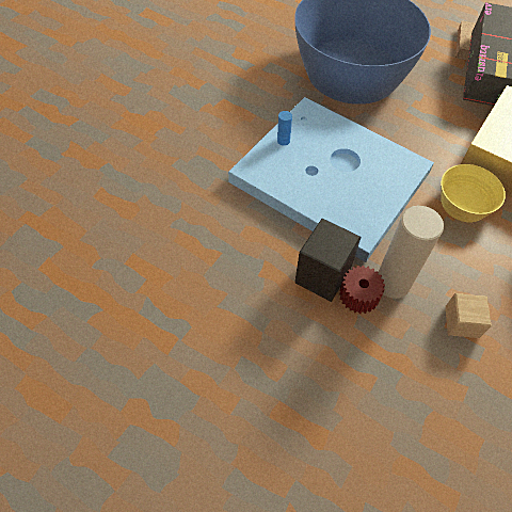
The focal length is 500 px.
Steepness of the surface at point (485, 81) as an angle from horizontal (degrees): 80
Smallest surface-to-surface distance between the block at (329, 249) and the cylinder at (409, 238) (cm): 2.2
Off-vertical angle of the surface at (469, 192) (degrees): 88
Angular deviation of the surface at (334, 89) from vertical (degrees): 20
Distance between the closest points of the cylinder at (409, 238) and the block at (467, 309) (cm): 3.2
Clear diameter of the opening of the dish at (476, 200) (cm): 5.7
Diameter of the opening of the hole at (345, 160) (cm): 2.9
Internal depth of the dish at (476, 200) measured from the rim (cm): 2.0
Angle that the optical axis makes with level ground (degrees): 58
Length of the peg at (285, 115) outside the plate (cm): 3.2
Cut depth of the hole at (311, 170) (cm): 0.6
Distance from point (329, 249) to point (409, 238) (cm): 6.2
